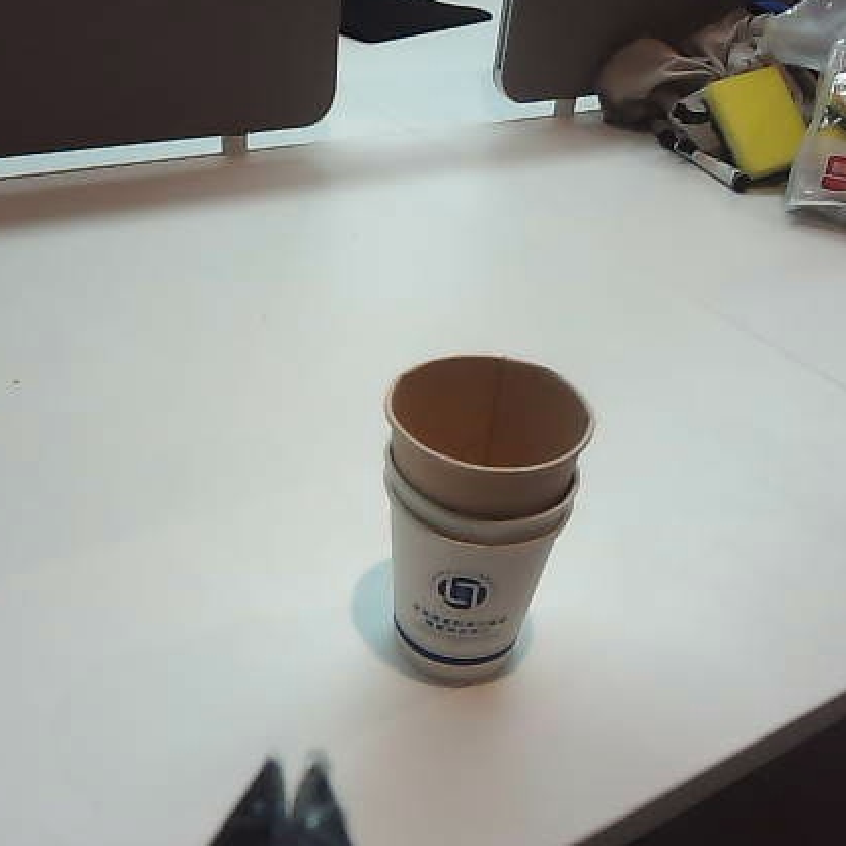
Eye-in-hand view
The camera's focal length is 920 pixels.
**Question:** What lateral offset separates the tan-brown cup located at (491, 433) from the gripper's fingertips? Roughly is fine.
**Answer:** 52 millimetres to the right

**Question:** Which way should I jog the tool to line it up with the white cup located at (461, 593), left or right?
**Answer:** right

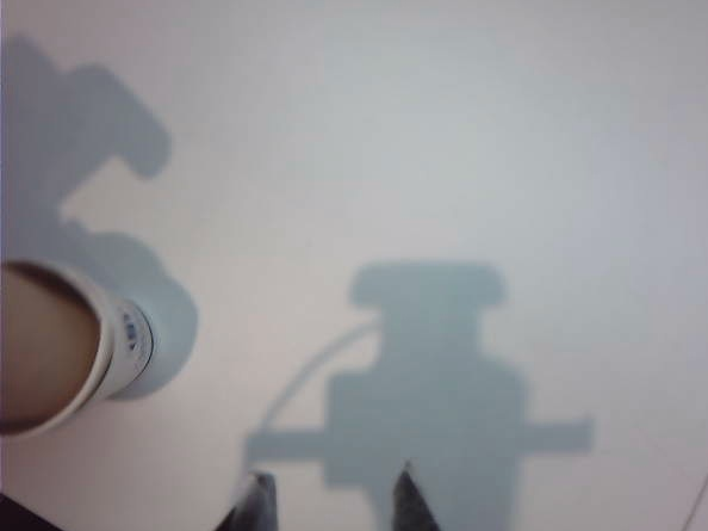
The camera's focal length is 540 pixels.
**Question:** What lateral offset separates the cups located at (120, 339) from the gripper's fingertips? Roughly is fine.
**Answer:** 114 millimetres to the left

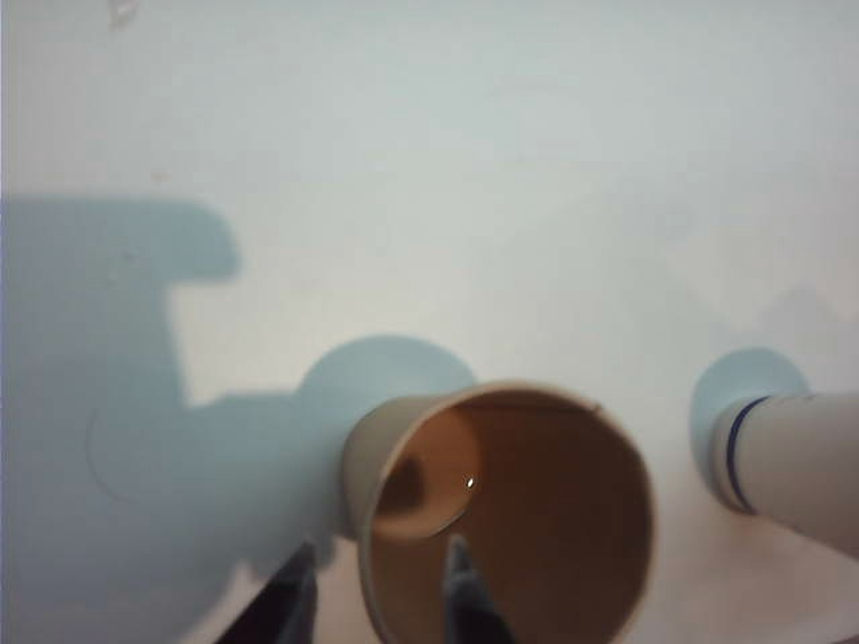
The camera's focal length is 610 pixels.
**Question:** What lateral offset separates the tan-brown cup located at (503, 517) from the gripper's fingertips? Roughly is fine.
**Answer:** 30 millimetres to the right

